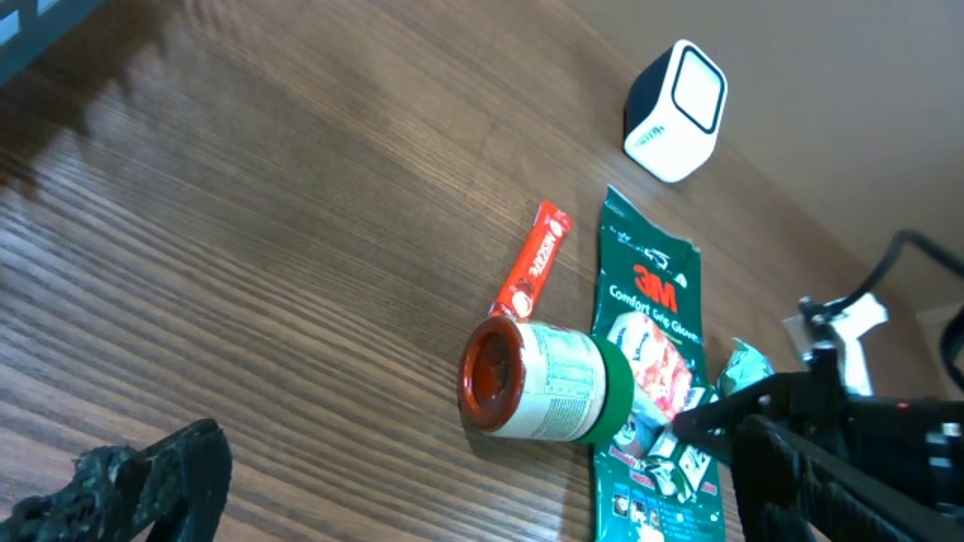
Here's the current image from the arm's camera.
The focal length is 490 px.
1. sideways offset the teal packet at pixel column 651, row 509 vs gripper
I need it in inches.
Right: 4.6in
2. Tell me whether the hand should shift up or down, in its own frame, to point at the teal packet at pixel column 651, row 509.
Down
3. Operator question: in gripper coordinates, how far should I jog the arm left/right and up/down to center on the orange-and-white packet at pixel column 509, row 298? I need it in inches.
Right: 0.7in / down: 3.6in
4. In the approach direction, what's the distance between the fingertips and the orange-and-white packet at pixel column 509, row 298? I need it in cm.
22.2cm
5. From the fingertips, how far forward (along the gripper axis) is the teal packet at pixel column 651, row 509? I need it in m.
0.158m
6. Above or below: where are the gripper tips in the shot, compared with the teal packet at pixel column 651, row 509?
Above
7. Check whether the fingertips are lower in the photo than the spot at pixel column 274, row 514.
No
